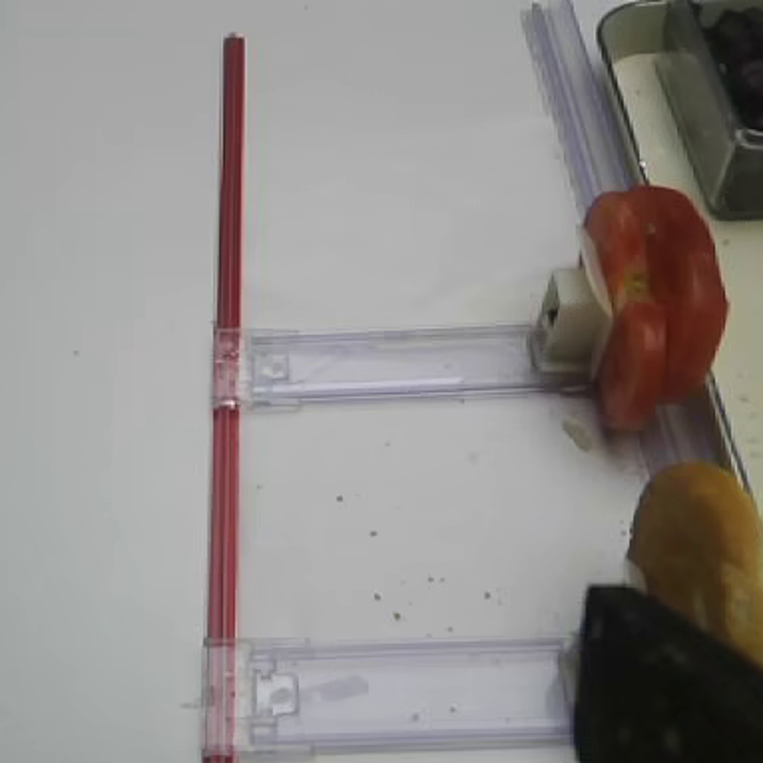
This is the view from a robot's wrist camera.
Input: How far is the fingertip position from the tomato slice near (634, 367)? I need it in centimeters. Roughly is fine.
Output: 26 centimeters
